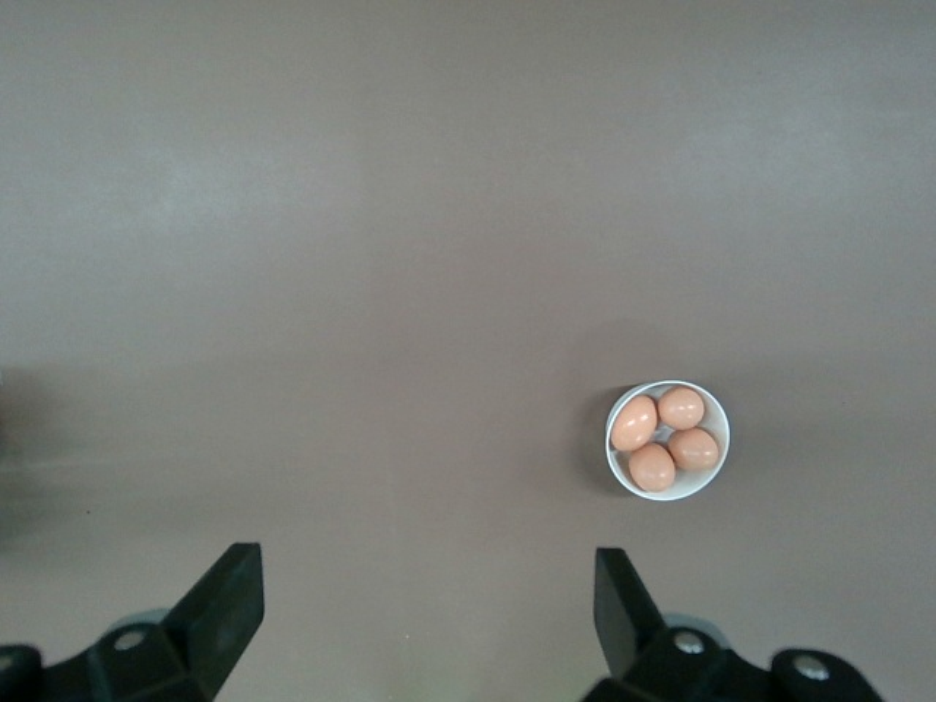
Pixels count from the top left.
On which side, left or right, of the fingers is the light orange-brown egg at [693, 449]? right
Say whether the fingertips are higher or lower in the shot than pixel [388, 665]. higher
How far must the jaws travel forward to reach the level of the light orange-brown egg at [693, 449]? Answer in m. approx. 0.364 m
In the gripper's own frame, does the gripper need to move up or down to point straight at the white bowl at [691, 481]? down
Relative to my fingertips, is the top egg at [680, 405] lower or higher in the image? higher
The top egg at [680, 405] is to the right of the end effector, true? yes
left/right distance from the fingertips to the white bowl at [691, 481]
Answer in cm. right 22.7 cm
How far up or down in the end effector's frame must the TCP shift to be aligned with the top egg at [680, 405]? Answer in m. down 0.032 m
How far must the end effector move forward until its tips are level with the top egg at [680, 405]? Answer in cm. approx. 36.4 cm
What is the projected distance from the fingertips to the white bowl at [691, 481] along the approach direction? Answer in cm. approx. 37.0 cm
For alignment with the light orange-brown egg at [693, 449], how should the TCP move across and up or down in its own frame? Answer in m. right 0.226 m, then down 0.075 m
